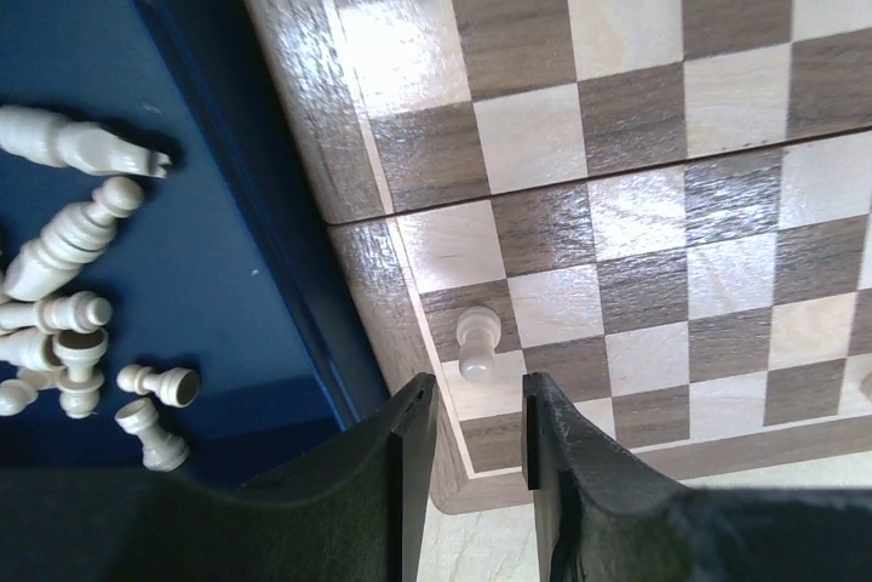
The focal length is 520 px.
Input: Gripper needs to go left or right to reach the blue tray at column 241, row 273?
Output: left
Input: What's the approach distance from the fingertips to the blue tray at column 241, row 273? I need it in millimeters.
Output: approx. 59 mm
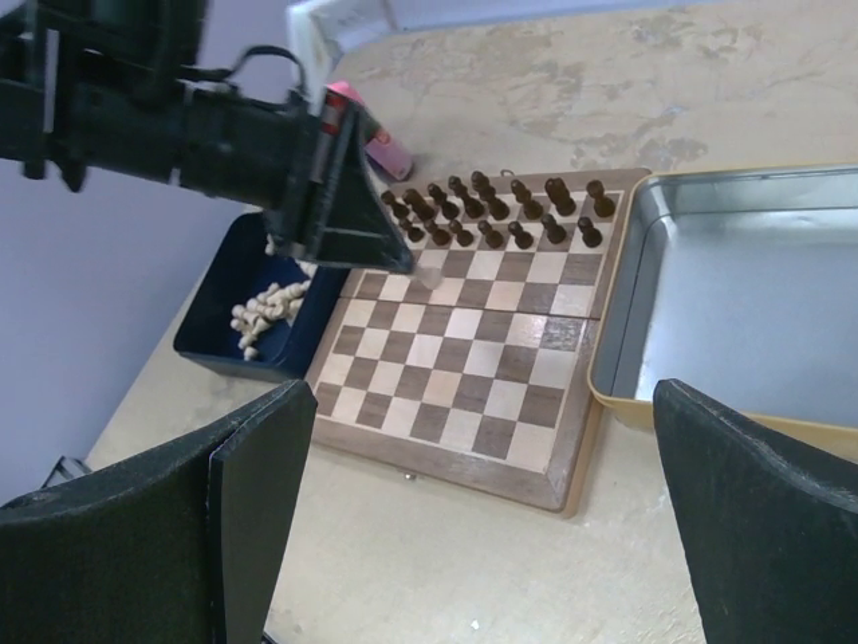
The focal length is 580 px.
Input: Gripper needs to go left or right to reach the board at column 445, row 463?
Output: left
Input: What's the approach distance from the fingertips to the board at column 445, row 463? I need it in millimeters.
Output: approx. 118 mm
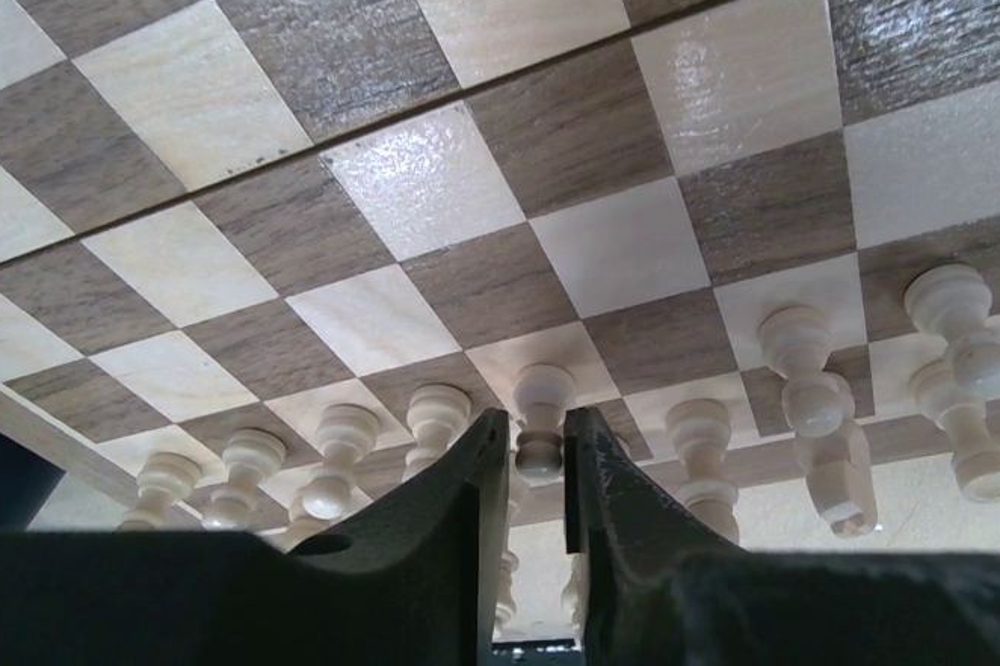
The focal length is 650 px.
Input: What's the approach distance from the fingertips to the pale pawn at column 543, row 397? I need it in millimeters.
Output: approx. 11 mm
